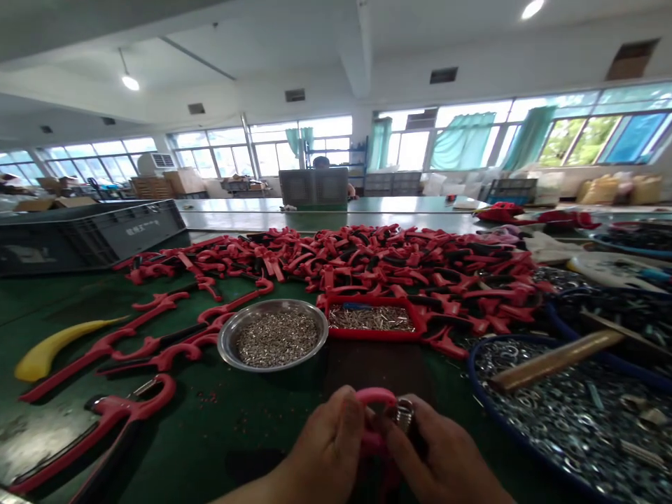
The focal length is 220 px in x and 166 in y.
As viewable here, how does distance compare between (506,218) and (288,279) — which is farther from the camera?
(506,218)

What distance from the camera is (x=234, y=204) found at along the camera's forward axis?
277.51 inches

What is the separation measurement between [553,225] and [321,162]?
211.5 centimetres

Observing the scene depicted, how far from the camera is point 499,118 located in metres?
4.925

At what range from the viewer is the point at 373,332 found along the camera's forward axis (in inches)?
15.75

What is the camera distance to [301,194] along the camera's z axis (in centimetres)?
193.5

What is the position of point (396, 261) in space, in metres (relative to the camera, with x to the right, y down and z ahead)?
(0.159, 0.034, 0.596)

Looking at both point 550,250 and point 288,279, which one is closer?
point 288,279

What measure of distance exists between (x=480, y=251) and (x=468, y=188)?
5.781m

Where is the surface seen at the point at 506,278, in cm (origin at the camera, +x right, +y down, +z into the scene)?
(43.3, 9.0, 59.5)

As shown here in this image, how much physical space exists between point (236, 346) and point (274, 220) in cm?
736.9

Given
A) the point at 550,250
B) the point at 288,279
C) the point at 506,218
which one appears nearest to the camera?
the point at 288,279

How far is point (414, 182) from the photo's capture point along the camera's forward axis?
17.808ft

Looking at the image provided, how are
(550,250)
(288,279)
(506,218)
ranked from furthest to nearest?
(506,218) → (550,250) → (288,279)

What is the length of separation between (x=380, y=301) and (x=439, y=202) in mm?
5636

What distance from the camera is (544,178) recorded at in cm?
520.1

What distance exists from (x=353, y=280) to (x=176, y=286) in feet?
1.680

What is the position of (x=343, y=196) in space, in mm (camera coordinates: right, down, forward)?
(59, -673, 2049)

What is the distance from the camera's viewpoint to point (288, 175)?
72.86 inches

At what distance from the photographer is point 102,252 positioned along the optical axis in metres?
0.669

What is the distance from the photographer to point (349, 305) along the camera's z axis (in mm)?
479

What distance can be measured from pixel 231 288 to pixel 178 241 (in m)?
0.850
